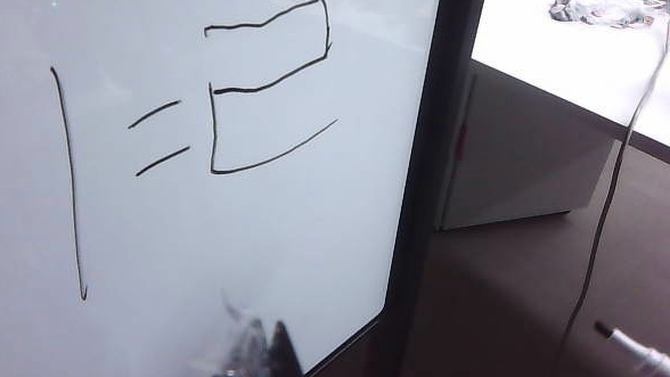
Relative to the gripper, the whiteboard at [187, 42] is on the left.
